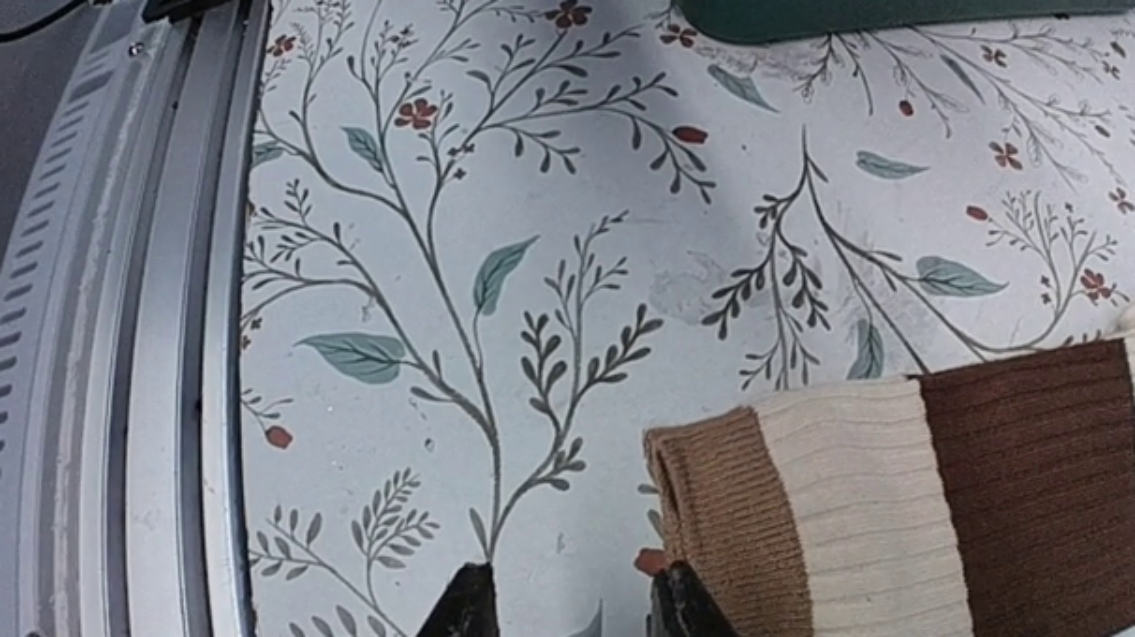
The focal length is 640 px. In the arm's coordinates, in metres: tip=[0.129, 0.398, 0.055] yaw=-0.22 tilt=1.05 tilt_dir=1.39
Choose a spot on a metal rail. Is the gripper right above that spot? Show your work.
Metal rail: pixel (113, 379)
Going straight down, the gripper lands at: (588, 605)
Error right in the image ~ -0.150 m
Error up in the image ~ 0.058 m
Image right, in the arm's axes = (cos(yaw), sin(yaw)) = (cos(-0.22), sin(-0.22)) = (0.976, -0.218)
Image up, in the arm's axes = (-sin(yaw), cos(yaw)) = (0.218, 0.976)
Move = error right * image right + error up * image up = -0.150 * (0.976, -0.218) + 0.058 * (0.218, 0.976) = (-0.134, 0.089) m
Target = tip + move = (0.129, 0.398) + (-0.134, 0.089) = (-0.005, 0.487) m
Distance to move = sqrt((-0.134)**2 + 0.089**2) = 0.161 m
Lined up (within 0.02 m)? 0.161 >= 0.02, so no
